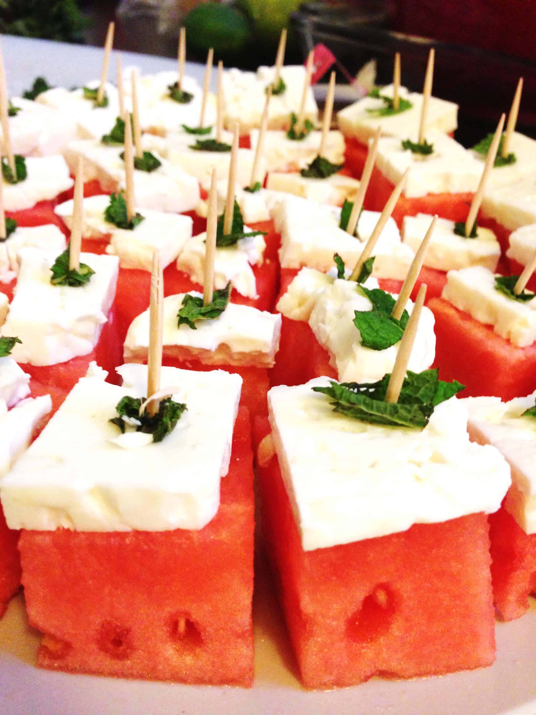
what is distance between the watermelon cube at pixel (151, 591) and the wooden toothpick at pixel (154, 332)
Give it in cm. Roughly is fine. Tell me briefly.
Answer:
Roughly 4 cm.
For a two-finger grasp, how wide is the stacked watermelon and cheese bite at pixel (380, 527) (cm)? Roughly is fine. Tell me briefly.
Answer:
Looks like 4 cm.
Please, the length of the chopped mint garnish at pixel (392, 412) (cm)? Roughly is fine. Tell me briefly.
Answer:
Around 3 cm long.
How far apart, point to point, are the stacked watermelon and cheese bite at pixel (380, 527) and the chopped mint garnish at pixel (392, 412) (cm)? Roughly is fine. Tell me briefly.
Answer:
Roughly 2 cm.
